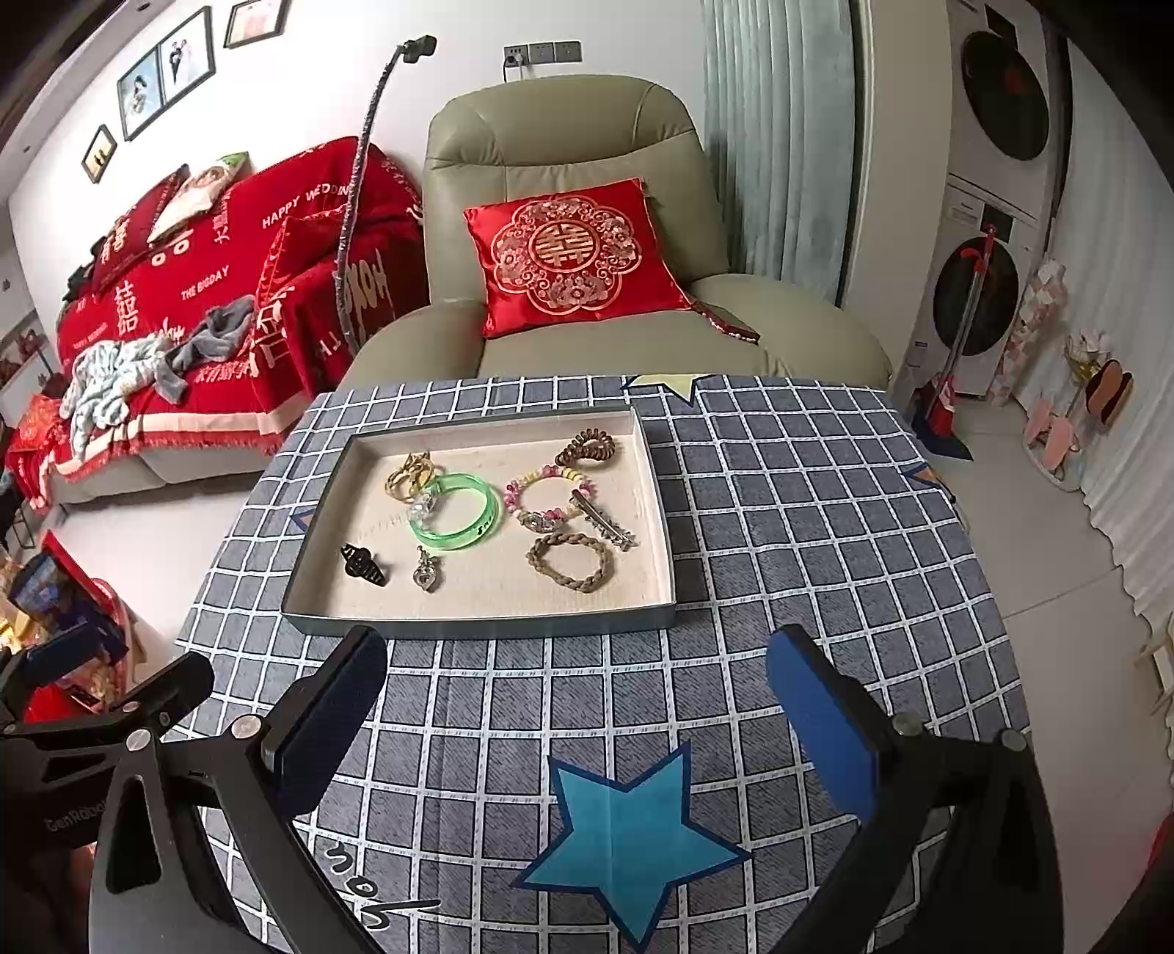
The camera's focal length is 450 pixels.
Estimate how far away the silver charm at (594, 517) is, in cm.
36.0
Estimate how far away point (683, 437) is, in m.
0.432
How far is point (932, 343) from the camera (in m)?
1.173
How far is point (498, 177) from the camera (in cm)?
90.6
